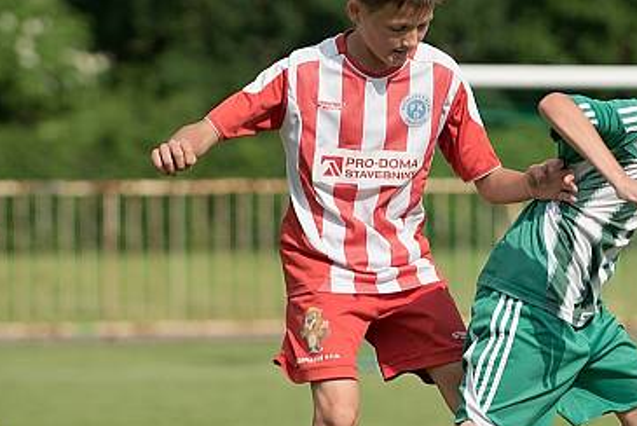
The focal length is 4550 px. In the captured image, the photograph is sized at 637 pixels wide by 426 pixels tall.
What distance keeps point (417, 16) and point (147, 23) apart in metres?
58.5

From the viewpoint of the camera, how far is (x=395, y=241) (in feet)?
38.8

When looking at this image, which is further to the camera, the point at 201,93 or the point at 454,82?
the point at 201,93

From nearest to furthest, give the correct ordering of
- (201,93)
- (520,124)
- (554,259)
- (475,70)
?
(554,259), (475,70), (520,124), (201,93)

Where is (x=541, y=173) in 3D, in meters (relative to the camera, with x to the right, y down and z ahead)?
(0.55, -0.10, 11.18)

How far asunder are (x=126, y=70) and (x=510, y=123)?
31606 mm

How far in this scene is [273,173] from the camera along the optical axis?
5233 cm

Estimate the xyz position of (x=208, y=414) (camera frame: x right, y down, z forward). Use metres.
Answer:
(-0.67, 1.23, 27.80)

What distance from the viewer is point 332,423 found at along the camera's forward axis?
459 inches

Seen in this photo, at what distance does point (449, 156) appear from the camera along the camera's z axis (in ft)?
40.1

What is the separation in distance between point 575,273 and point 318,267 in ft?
2.19

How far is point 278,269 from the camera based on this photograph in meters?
46.5

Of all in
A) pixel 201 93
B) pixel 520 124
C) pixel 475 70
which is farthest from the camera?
pixel 201 93

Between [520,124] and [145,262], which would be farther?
[145,262]

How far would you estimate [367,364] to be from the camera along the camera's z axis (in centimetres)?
3611

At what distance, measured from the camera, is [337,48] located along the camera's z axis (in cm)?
1180

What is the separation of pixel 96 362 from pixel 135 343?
19.6 ft

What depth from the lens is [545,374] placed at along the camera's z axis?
11.4 m

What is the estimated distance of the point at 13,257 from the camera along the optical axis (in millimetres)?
45605

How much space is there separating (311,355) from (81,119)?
50661mm

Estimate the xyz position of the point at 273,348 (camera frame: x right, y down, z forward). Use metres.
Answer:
(-0.43, 1.28, 42.90)

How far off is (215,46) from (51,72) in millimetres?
6909

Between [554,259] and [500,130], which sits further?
[500,130]
